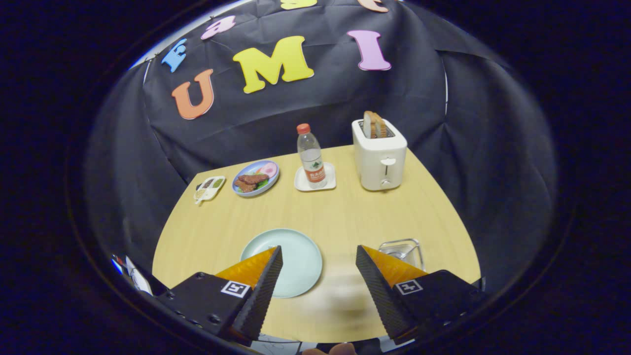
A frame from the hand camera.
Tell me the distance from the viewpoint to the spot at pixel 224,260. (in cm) 33.3 cm
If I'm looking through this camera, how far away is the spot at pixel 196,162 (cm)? 78.9 cm
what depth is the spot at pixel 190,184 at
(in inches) 27.9 in
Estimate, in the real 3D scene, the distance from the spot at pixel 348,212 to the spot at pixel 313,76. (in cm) 65.2 cm
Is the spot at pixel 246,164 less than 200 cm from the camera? yes
